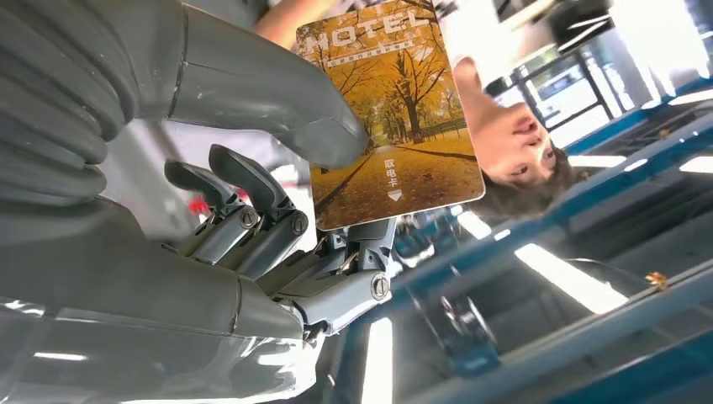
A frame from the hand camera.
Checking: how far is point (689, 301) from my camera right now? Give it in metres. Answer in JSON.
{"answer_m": 2.066}

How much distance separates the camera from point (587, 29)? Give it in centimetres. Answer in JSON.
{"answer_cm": 251.9}

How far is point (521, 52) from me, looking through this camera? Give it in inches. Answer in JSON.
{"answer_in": 104.9}

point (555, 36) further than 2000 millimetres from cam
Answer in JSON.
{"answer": true}

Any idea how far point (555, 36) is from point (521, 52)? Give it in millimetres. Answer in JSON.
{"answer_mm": 233}

